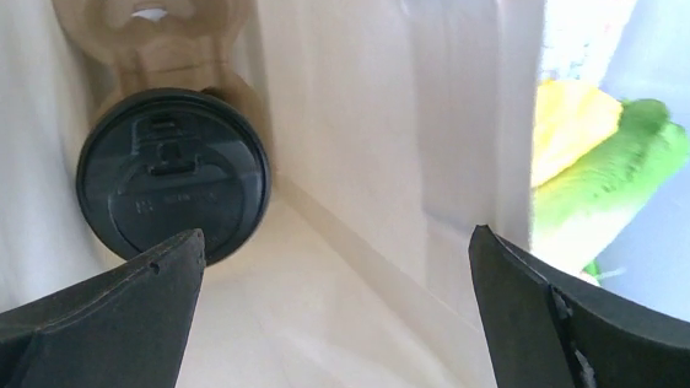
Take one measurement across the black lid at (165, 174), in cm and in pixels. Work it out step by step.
True span ≈ 8.5 cm
Edges: (77, 169), (269, 180)
Span in the image = sqrt((269 - 77)^2 + (180 - 169)^2) = 192 px
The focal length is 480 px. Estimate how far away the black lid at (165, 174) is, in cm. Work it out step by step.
Depth = focal length * true span / span in the image = 480 * 8.5 / 192 = 21.2 cm
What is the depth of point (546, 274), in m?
0.10
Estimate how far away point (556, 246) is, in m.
0.41
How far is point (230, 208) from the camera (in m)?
0.23
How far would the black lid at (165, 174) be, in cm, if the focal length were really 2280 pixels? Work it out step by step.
Depth = focal length * true span / span in the image = 2280 * 8.5 / 192 = 100.9 cm
